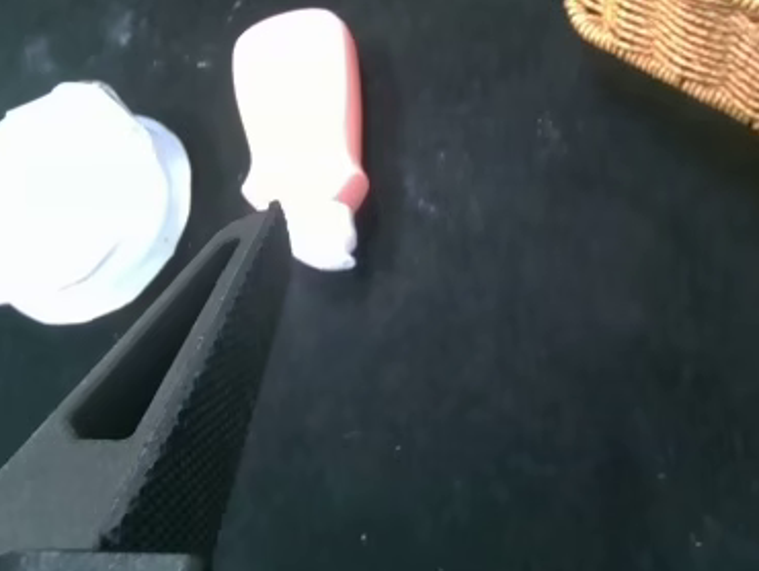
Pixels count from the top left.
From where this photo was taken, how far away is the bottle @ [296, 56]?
About 28.4 centimetres

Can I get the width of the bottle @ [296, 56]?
About 4.8 centimetres

